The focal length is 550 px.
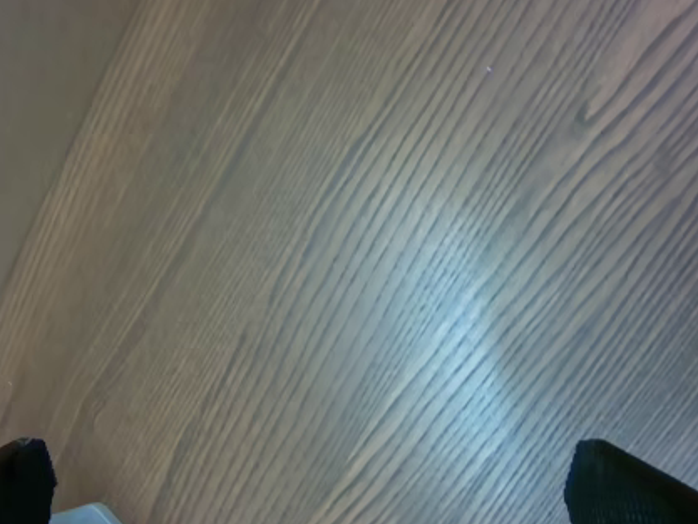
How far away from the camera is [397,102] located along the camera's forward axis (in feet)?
1.236

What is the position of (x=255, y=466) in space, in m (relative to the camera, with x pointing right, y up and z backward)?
(-0.070, -0.153, -0.398)

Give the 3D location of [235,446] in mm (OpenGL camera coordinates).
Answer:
(-87, -141, -405)

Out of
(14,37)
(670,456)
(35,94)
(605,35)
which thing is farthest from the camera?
(35,94)

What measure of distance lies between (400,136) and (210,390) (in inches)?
9.40

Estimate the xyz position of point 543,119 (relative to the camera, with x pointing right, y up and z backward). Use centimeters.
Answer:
(11.8, 8.7, -34.4)

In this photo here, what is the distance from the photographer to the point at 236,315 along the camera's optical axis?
0.411 meters

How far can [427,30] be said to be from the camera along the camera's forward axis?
372 millimetres

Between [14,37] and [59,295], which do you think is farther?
[59,295]

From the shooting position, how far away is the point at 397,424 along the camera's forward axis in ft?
1.192

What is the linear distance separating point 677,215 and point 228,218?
294 millimetres

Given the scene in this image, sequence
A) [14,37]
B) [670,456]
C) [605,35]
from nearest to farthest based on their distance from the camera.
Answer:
[670,456] < [605,35] < [14,37]

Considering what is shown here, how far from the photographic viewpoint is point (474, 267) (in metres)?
0.352

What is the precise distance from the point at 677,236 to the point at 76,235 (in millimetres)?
459

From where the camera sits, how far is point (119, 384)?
0.448 meters

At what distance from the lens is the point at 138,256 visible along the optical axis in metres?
0.449

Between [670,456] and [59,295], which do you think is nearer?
[670,456]

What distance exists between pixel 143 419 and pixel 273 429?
12.4cm

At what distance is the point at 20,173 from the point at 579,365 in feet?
1.540

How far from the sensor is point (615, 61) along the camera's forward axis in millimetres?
332

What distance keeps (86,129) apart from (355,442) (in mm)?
362

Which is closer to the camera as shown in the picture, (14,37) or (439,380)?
(439,380)

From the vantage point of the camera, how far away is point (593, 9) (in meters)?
0.338
